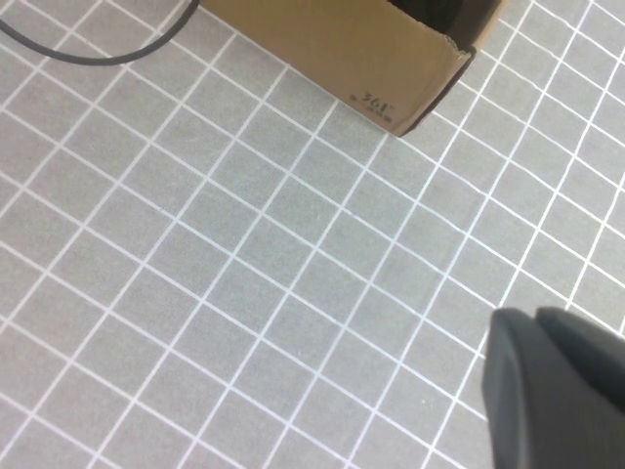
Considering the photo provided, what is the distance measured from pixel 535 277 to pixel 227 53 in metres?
0.302

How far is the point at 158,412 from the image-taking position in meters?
0.387

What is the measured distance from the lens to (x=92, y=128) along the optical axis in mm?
427

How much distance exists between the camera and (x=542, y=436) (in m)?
0.066

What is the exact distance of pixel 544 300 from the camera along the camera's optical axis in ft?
1.525

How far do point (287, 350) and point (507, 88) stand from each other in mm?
296

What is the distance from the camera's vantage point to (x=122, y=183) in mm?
421

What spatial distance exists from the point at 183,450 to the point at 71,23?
32.0 cm

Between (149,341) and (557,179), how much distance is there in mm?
352

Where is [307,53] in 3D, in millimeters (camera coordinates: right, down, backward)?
(2, -141, -443)

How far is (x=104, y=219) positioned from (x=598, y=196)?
15.67 inches

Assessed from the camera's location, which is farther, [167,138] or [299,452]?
[167,138]

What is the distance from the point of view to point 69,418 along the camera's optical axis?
1.233 ft

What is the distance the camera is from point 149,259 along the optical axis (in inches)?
16.20

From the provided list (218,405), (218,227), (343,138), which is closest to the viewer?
(218,405)

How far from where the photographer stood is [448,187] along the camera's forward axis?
0.474 metres

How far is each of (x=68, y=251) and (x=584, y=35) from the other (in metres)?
0.481

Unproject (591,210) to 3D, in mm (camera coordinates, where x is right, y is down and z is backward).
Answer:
(240, -25, -495)

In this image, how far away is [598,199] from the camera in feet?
1.638

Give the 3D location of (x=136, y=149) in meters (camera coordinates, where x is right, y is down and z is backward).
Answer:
(-0.122, -0.066, -0.430)

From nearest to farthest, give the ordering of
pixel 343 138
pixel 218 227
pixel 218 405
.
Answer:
pixel 218 405
pixel 218 227
pixel 343 138

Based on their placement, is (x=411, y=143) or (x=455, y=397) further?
(x=411, y=143)

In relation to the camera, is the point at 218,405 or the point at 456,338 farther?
the point at 456,338
